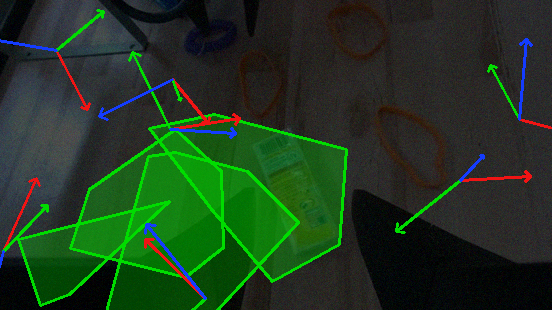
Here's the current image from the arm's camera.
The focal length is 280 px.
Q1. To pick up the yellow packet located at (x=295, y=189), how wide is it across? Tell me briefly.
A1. Roughly 0.035m.

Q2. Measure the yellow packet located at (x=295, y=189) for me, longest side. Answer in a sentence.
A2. It's about 0.095m long.

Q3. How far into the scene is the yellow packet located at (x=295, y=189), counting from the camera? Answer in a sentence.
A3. I'd say 0.215m.

